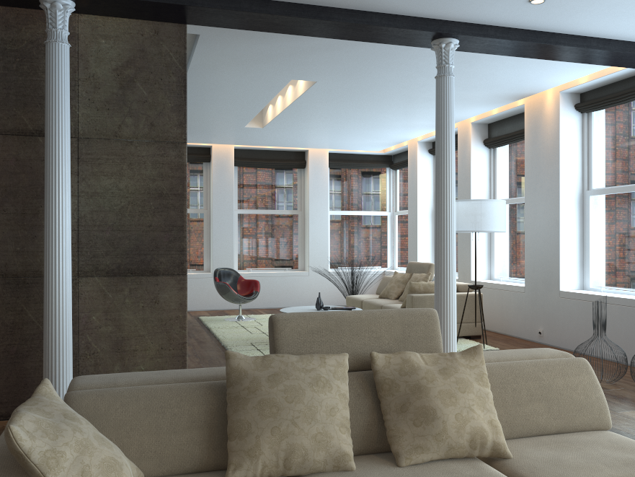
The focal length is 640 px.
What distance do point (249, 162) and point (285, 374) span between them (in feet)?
32.3

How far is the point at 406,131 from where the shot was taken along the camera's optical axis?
33.3ft

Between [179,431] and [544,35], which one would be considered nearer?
[179,431]

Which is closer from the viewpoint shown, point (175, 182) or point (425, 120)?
point (175, 182)

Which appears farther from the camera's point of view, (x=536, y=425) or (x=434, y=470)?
(x=536, y=425)

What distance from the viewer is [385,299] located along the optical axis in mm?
9498

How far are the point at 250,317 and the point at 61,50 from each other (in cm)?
647

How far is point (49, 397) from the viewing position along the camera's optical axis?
218 cm

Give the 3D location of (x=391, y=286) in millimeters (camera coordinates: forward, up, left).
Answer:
(9487, -719, -1106)

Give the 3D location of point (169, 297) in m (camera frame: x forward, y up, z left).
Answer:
(4.85, -0.45, 1.11)

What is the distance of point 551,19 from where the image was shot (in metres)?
4.99

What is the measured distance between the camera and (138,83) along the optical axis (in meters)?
4.80

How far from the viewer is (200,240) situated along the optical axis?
11.9m

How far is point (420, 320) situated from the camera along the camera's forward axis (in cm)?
288

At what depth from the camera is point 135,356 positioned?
15.7 feet

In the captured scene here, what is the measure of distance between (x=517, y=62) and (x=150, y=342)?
4.29 metres

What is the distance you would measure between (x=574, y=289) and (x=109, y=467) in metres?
6.62

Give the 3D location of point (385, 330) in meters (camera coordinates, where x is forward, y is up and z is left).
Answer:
(2.82, -0.41, -0.30)

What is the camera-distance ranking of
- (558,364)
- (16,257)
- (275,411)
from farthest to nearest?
(16,257)
(558,364)
(275,411)

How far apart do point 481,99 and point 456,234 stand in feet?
10.2

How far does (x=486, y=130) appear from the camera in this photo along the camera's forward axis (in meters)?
9.46

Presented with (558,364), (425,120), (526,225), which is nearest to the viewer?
(558,364)

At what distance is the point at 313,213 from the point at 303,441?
9936 mm
